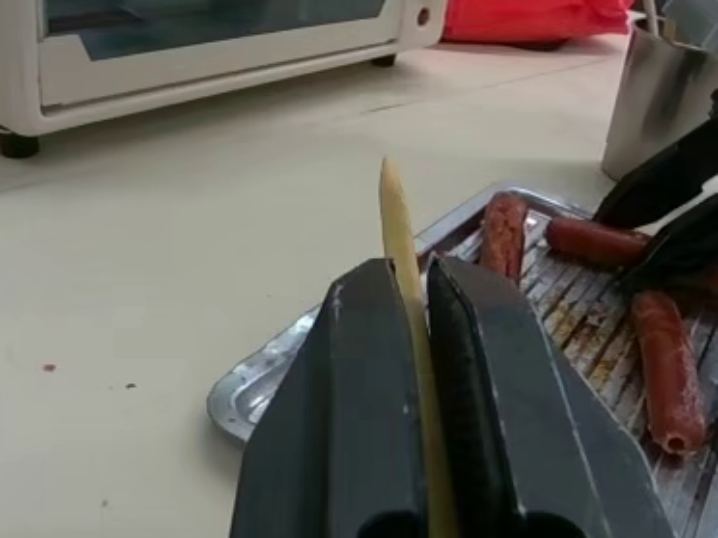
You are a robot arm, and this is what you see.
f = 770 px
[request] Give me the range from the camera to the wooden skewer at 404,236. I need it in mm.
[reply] 113 mm.
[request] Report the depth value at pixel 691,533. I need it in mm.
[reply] 211 mm.
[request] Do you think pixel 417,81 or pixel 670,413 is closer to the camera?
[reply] Pixel 670,413.
